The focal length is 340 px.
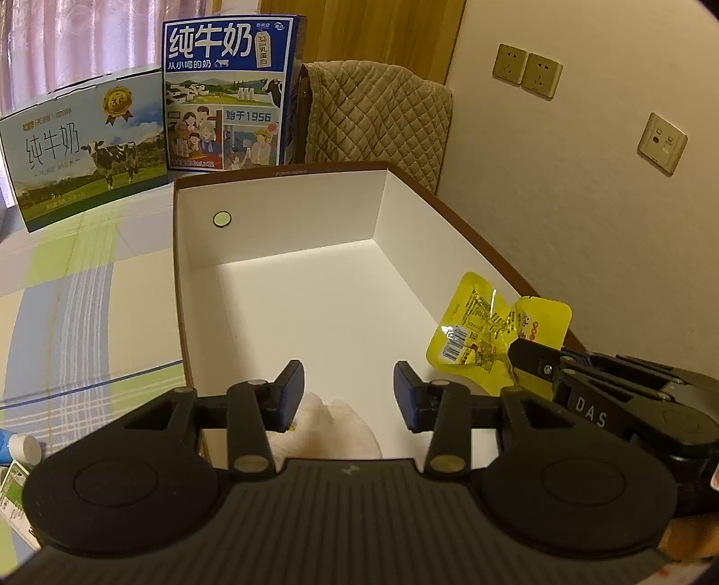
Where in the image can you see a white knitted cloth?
(335, 428)

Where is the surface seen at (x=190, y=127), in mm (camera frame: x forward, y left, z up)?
(476, 272, 269)

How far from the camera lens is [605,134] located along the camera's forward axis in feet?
1.516

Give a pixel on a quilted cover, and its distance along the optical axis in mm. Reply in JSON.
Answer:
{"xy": [378, 117], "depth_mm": 672}

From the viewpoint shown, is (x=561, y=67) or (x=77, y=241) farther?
(x=561, y=67)

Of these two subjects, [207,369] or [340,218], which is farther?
[340,218]

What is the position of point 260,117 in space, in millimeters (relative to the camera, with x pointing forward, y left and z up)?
(474, 145, 268)

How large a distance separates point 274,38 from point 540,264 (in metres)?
0.703

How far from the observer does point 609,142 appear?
46.1cm

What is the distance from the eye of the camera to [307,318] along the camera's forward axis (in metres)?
0.342

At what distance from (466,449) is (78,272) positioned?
1.508ft

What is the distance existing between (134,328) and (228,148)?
35.1 centimetres

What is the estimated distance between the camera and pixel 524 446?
0.060m

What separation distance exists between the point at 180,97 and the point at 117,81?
4.98 inches

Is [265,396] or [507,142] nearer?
[265,396]

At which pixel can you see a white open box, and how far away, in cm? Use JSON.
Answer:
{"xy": [279, 212], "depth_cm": 36.2}

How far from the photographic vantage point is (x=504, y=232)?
2.482 ft

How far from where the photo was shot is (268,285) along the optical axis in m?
0.366

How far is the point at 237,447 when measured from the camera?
0.212ft

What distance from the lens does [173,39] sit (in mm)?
368
